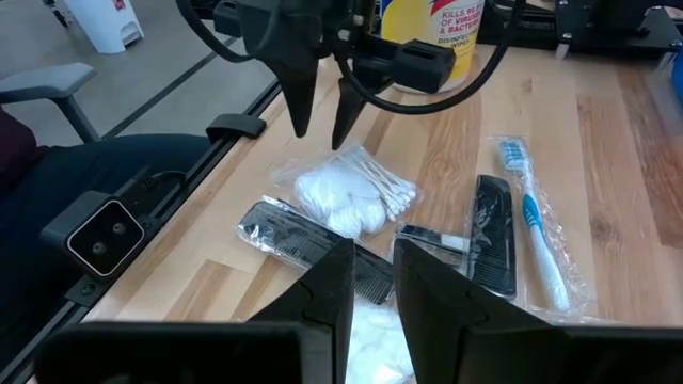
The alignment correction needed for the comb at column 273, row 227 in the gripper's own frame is 60 mm left and 55 mm down.
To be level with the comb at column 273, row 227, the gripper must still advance 131 mm.
